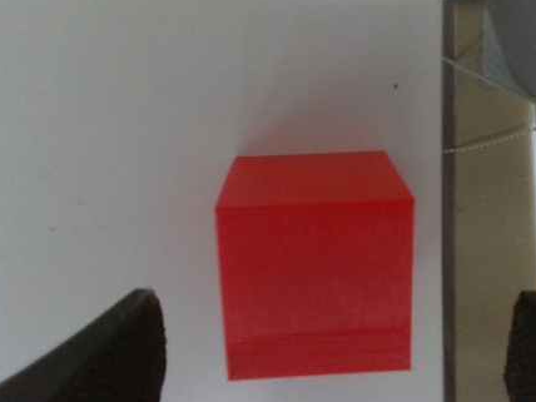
**Question:** Width of the red cube please. No need to be exact.
**Answer:** Best guess: 49 mm.

